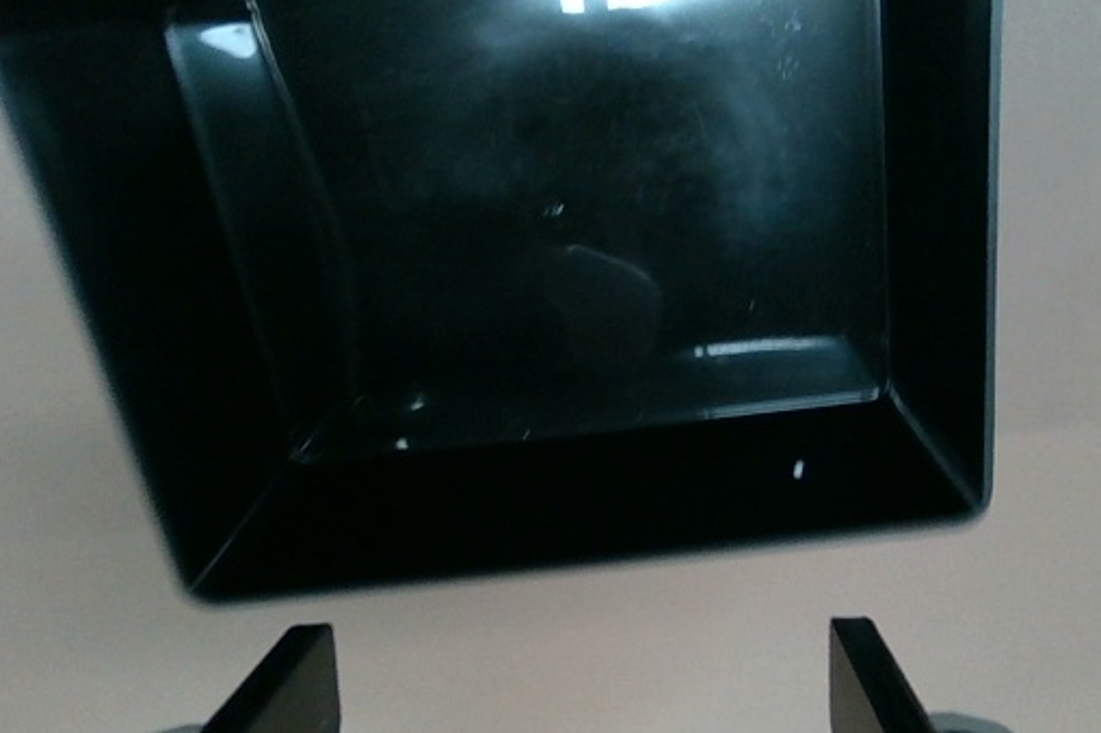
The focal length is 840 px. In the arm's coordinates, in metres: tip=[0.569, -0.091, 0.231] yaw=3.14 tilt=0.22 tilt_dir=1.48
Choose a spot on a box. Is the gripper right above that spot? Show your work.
Box: at (937, 156)
Where the gripper would land: (619, 287)
Error right in the picture ≈ 0.125 m
Error up in the picture ≈ 0.066 m
Picture right, in the arm's axes = (cos(yaw), sin(yaw)) = (cos(3.14), sin(3.14)) = (-1.000, 0.002)
Picture up, in the arm's axes = (-sin(yaw), cos(yaw)) = (-0.002, -1.000)
Move = error right · picture right + error up · picture up = 0.125 · (-1.000, 0.002) + 0.066 · (-0.002, -1.000) = (-0.125, -0.066) m
New position = tip + move = (0.569, -0.091) + (-0.125, -0.066) = (0.444, -0.157) m
Length of the move = √((-0.125)² + (-0.066)²) = 0.141 m
Lined up (within 0.02 m)? 0.141 ≥ 0.02, so no
